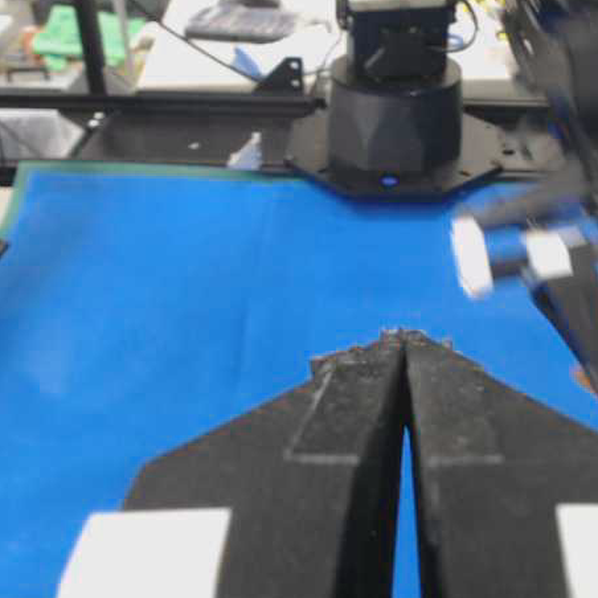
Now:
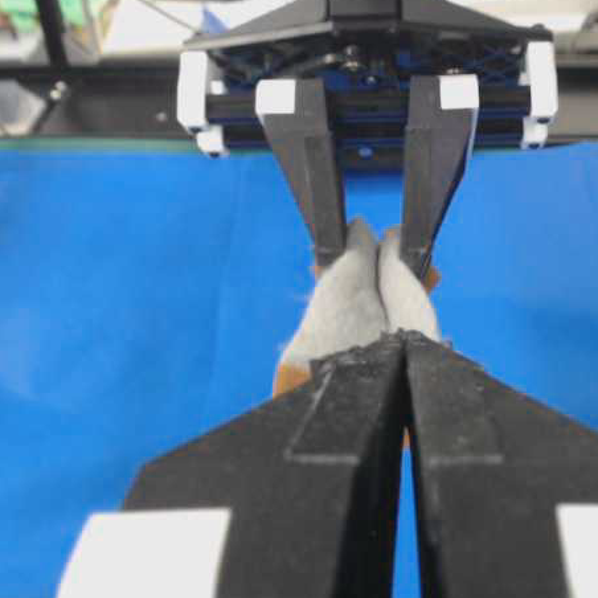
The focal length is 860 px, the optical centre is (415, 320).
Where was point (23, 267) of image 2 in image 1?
[61, 279]
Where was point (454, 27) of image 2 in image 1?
moved
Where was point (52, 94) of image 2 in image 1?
[90, 123]
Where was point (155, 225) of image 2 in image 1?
[187, 244]
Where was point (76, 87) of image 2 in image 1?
[113, 117]
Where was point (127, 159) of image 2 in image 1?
[162, 183]
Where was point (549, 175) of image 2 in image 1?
hidden
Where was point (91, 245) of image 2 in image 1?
[127, 260]
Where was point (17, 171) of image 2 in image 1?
[57, 191]
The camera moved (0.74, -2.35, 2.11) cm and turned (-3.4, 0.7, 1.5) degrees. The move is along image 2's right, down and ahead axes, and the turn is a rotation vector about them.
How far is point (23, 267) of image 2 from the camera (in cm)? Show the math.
Match in image 1: (61, 279)
Lens distortion: small
Without the rotation = (61, 279) rotated by (3.4, -0.7, -1.5) degrees = (45, 237)
Parallax in y = 237 - 267 = -30 px
Pixels from centre = 237 - 320 = -83 px
Depth = (focal length * move down - pixels from centre * move ahead) / parallax = (860 * (-2.35) - (-83) * 2.11) / (-30) = (-2021 - (-175.13)) / (-30) = -1845.87 / (-30) = 61.5 cm
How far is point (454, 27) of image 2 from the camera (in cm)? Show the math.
Match in image 1: it moved, so can't triangulate
Estimated depth ≈ 32.2 cm
